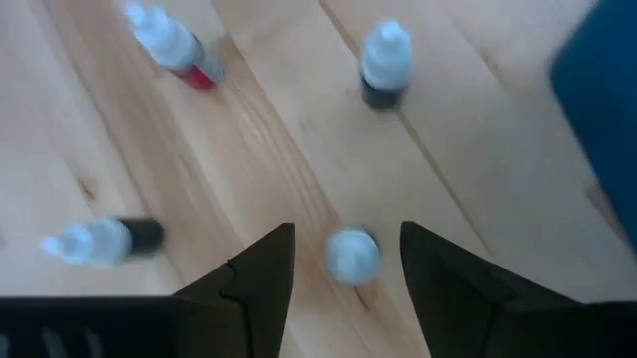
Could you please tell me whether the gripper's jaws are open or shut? Open
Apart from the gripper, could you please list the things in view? Four small white-topped bottles, a blue object, a wooden surface
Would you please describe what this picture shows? A slightly blurry view past a black gripper shows four small bottles with pale tops spread over a light wooden surface, with part of a blue object at the right edge.
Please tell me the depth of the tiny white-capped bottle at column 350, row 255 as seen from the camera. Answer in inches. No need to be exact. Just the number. 4
